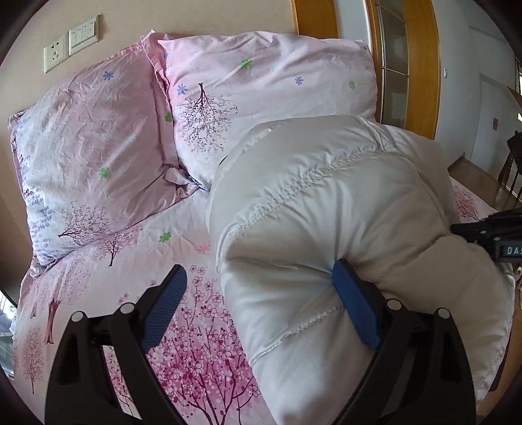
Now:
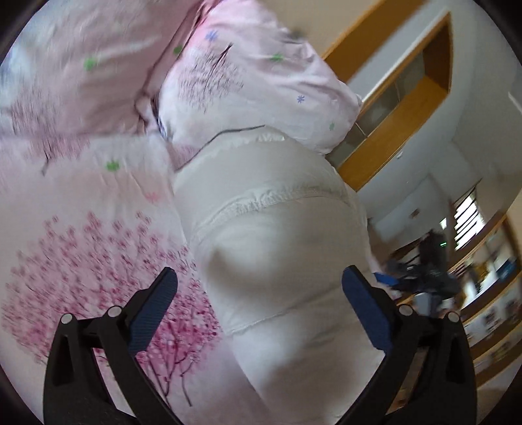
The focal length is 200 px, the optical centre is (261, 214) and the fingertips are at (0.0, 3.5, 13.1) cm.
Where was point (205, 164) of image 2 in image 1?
[217, 190]
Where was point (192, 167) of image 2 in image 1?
[211, 200]
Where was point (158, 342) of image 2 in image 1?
[216, 379]
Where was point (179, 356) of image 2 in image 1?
[237, 391]
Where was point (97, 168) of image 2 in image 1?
[152, 244]
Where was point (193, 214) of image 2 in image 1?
[217, 241]
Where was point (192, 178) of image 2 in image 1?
[212, 209]
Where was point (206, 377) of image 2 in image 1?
[264, 410]
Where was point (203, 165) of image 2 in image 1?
[216, 192]
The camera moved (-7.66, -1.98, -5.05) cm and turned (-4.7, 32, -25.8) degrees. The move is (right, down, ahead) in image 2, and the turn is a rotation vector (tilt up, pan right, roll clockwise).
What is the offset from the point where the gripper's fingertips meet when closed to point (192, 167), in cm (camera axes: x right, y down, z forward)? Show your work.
In image 1: (211, 200)
Lens distortion: small
Without the rotation = (211, 200) rotated by (4.7, -32, 25.8) degrees = (80, 115)
Disparity in x = 80 - 192 = -112 px
Pixels from centre = 80 - 261 = -181 px
Depth = (focal length * move right - pixels from centre * move ahead) / disparity = (200 * (-7.66) - (-181) * (-5.05)) / (-112) = (-1532 - 914.05) / (-112) = -2446.05 / (-112) = 21.8 cm
Right of the camera ~ -7.9 cm
Down from the camera ~ -5.4 cm
Offset = (right, down, depth) - fingertips = (-7.9, -5.4, 21.8) - (0.0, 3.5, 13.1) = (-7.9, -8.9, 8.7) cm
Would closing now pinch that exact spot? no
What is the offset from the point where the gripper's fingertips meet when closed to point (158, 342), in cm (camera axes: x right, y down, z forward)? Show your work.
In image 1: (216, 379)
Lens distortion: too large to triangulate
Depth by eye ~ 14.0 cm
Right of the camera ~ -9.5 cm
Down from the camera ~ 11.8 cm
Offset = (right, down, depth) - fingertips = (-9.5, 11.8, 14.0) - (0.0, 3.5, 13.1) = (-9.5, 8.3, 0.9) cm
Would closing now pinch that exact spot? no
